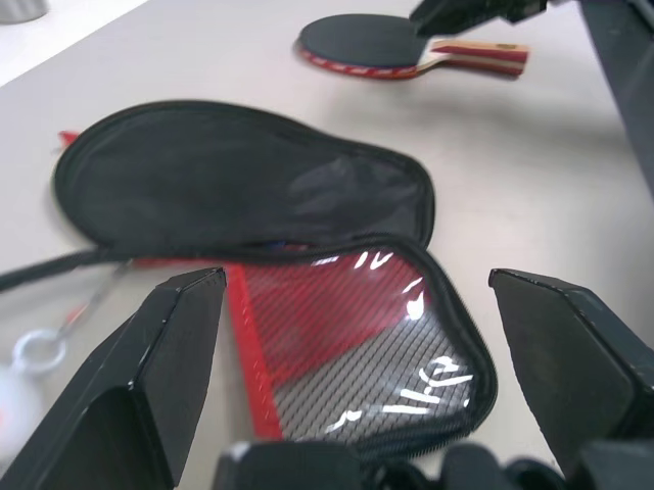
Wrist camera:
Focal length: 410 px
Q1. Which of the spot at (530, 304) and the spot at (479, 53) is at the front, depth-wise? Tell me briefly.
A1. The spot at (530, 304), by the look of it.

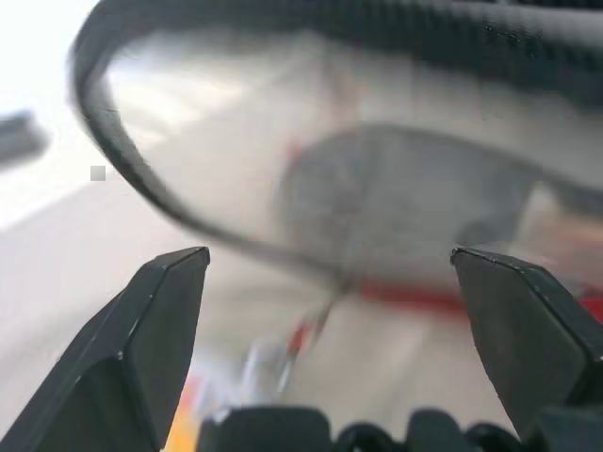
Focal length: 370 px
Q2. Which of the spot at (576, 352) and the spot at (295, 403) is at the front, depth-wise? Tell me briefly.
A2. The spot at (576, 352), by the look of it.

